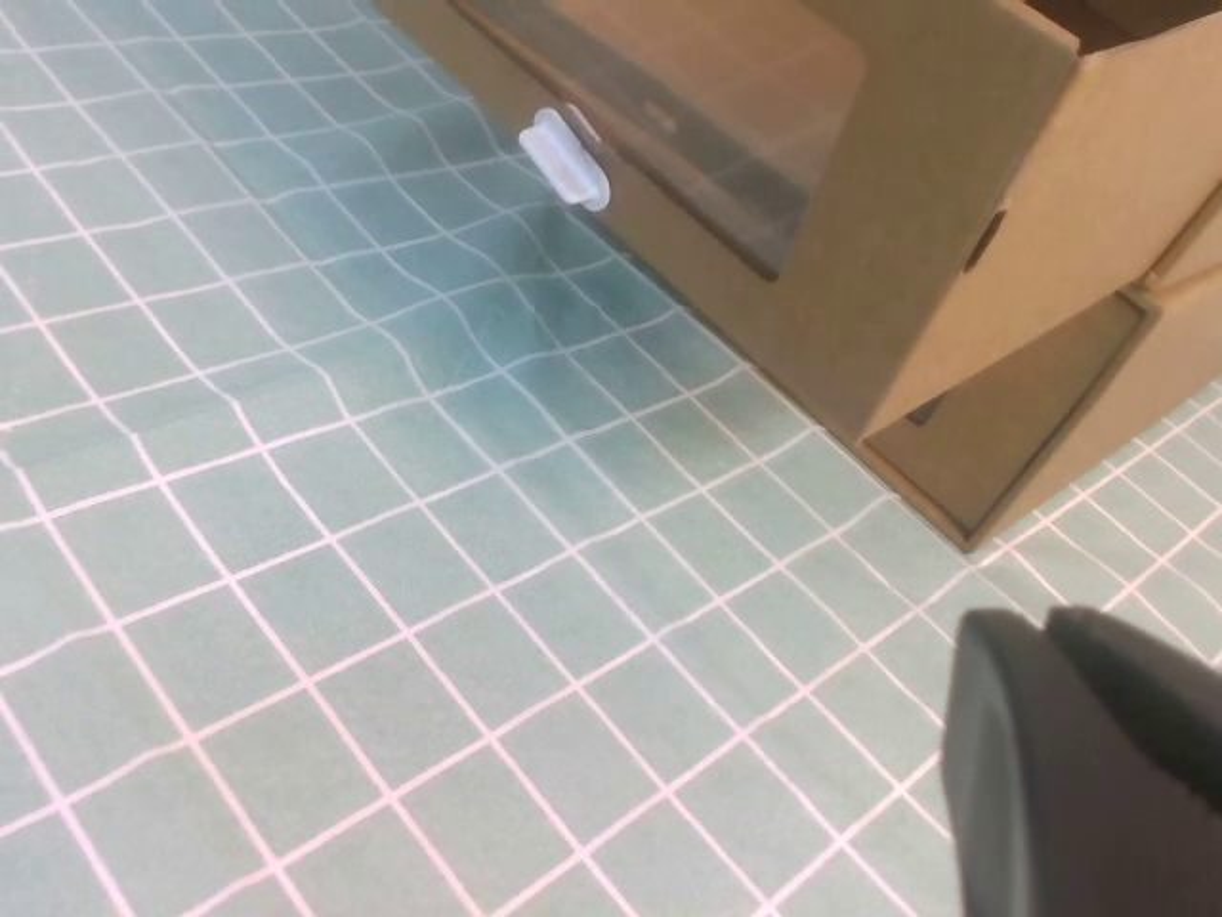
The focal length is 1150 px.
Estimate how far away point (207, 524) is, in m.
0.405
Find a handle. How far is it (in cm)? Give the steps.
Position in the image: (564, 157)
Opposite edges: (546, 179), (585, 148)
Apparent size = √((585 − 546)² + (179 − 148)²) = 50 px
Real size ≈ 1.5 cm
Depth = focal length × real size / apparent size = 1150 × 1.5 / 50 = 34.5 cm
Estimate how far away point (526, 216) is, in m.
0.604
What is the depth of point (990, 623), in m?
0.108
